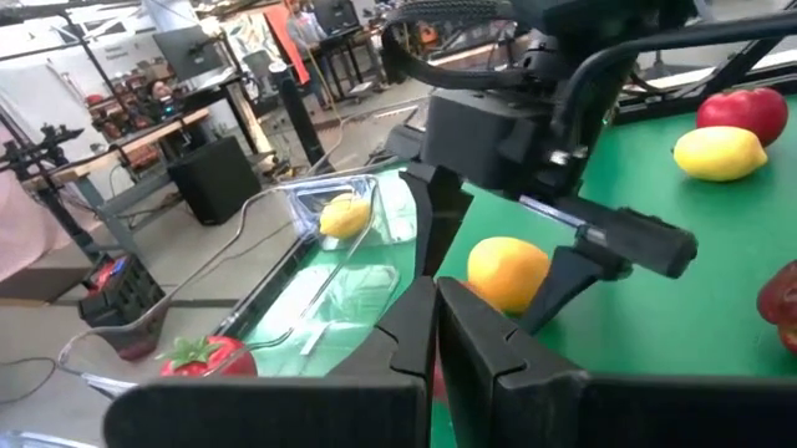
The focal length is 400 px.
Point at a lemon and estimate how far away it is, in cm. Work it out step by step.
Pixel: (717, 153)
Edge pixels: (719, 127), (719, 181)
Size in pixels = 181 - 127 = 54 px
Actual size ≈ 5.0 cm
Distance from the camera = focal length × actual size / size in pixels = 400 × 5.0 / 54 = 37.0 cm
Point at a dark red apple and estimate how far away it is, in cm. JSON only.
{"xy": [749, 110], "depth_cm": 38.1}
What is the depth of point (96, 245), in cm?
323.5
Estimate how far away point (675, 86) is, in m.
0.581
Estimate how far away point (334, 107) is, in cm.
489.8
